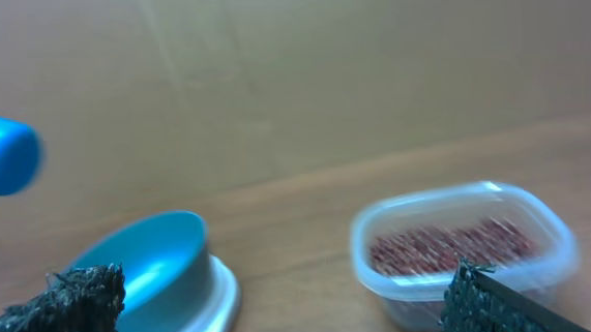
At what distance from the camera does pixel (x=188, y=118) appear?
[A] 64.4cm
[B] 94.5cm
[A]
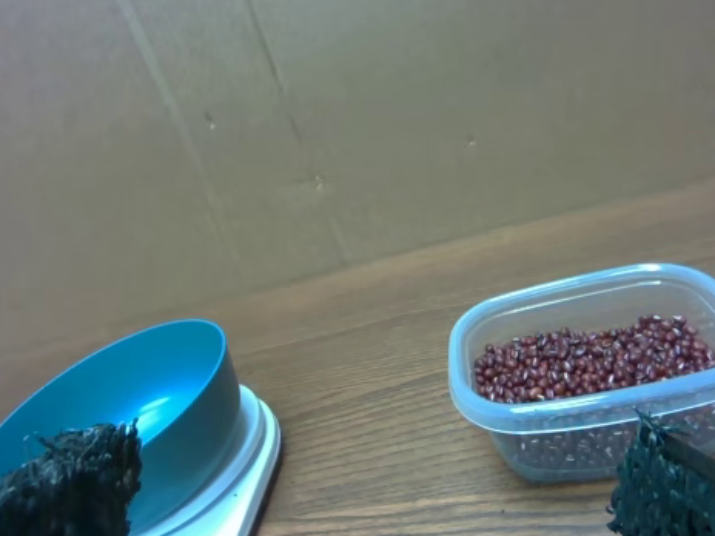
At what distance from the camera does pixel (x=697, y=77) appear?
[A] 50.1cm
[B] 73.0cm
[A]
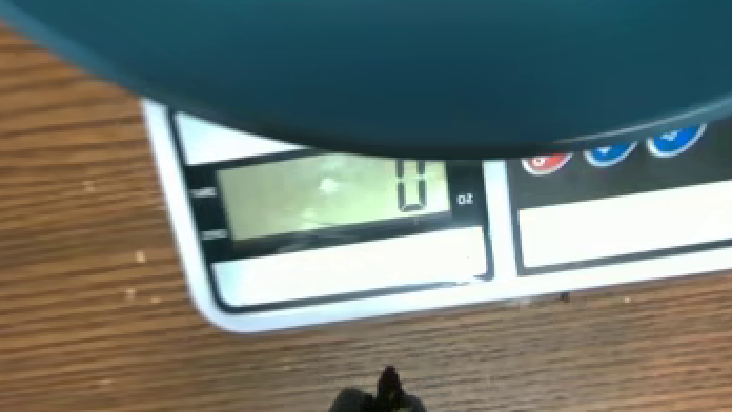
At what distance from the camera does pixel (x=181, y=156) appear?
[A] 8.6cm
[B] 15.7cm
[C] 28.8cm
[B]
